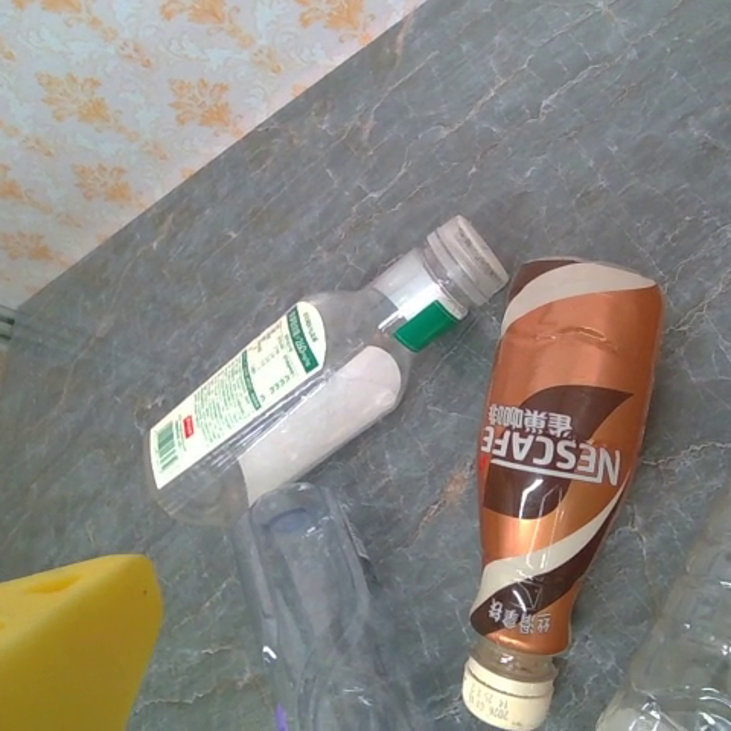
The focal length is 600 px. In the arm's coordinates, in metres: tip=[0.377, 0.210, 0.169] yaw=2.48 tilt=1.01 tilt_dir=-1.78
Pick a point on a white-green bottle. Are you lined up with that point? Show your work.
White-green bottle: pixel (288, 381)
Going straight down, the gripper lands at: (653, 598)
Gap right in the image ~ -0.147 m
Gap up in the image ~ 0.094 m
Image right, in the arm's axes = (cos(yaw), sin(yaw)) = (cos(2.48), sin(2.48)) = (-0.789, 0.614)
Image up, in the arm's axes = (-sin(yaw), cos(yaw)) = (-0.614, -0.789)
Move = gap right * image right + gap up * image up = -0.147 * (-0.789, 0.614) + 0.094 * (-0.614, -0.789) = (0.058, -0.164) m
New position = tip + move = (0.377, 0.210) + (0.058, -0.164) = (0.435, 0.046) m
Length of the move = sqrt(0.058**2 + (-0.164)**2) = 0.174 m
Lined up (within 0.02 m)? 0.174 >= 0.02, so no
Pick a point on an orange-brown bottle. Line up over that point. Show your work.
Orange-brown bottle: pixel (562, 457)
Going straight down, the gripper lands at: (653, 598)
Gap right in the image ~ -0.022 m
Gap up in the image ~ 0.043 m
Image right, in the arm's axes = (cos(yaw), sin(yaw)) = (cos(2.48), sin(2.48)) = (-0.789, 0.614)
Image up, in the arm's axes = (-sin(yaw), cos(yaw)) = (-0.614, -0.789)
Move = gap right * image right + gap up * image up = -0.022 * (-0.789, 0.614) + 0.043 * (-0.614, -0.789) = (-0.009, -0.047) m
New position = tip + move = (0.377, 0.210) + (-0.009, -0.047) = (0.368, 0.163) m
Length of the move = sqrt((-0.009)**2 + (-0.047)**2) = 0.048 m
Lined up before moving (within 0.02 m)? 0.048 >= 0.02, so no
